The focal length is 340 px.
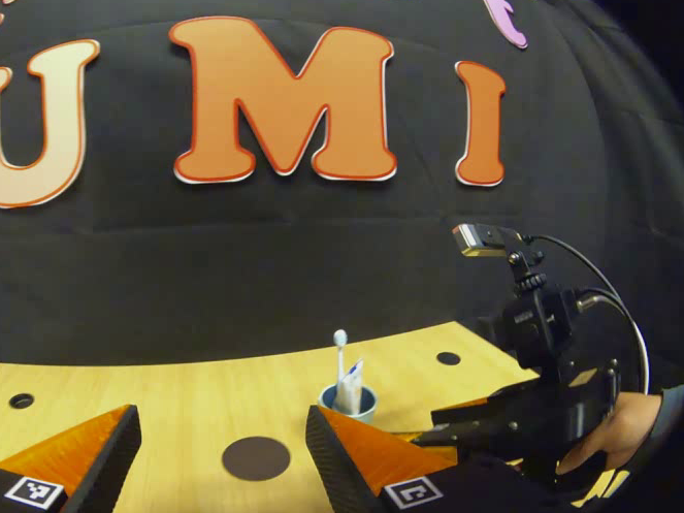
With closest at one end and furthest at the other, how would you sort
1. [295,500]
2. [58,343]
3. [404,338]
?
[295,500] < [58,343] < [404,338]

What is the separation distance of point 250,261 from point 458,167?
19.39 inches

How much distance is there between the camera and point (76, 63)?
0.964 ft

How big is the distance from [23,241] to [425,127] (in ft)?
2.523

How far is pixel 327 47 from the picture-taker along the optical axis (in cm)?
45.4

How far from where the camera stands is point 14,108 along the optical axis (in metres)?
0.268

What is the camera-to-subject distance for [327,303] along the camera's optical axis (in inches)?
25.51

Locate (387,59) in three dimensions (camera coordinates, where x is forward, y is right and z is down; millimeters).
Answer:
(510, 121, -400)

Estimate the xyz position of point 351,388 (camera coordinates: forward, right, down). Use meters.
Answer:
(0.383, 0.022, 0.182)

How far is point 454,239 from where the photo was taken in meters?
0.744

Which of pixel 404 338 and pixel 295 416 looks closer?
pixel 295 416

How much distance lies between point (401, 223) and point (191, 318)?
0.452 metres

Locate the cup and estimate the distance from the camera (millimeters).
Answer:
[349, 397], 385 millimeters

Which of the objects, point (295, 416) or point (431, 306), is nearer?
point (295, 416)

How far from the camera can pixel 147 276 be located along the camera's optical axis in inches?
18.42

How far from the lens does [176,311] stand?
0.515 metres

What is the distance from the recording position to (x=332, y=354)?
65.7cm

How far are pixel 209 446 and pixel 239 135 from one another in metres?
0.514

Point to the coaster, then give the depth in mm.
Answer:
(256, 456), 345 mm
